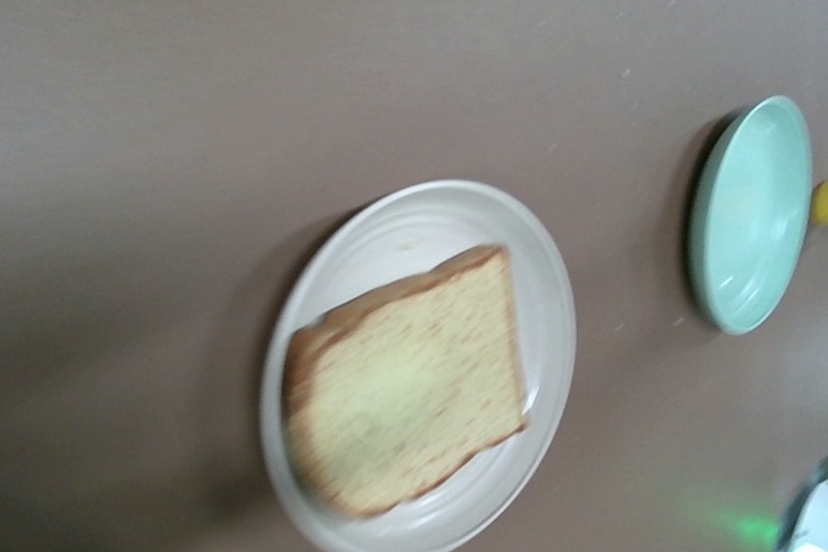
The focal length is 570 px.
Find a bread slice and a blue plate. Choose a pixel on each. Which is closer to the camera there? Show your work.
Bread slice: at (403, 384), depth ≈ 29.4 cm
Blue plate: at (751, 211), depth ≈ 52.5 cm
Comparison: 29.4 < 52.5
Closer to the camera: bread slice
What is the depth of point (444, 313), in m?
0.302
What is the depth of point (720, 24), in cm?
43.9
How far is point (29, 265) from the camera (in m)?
0.195
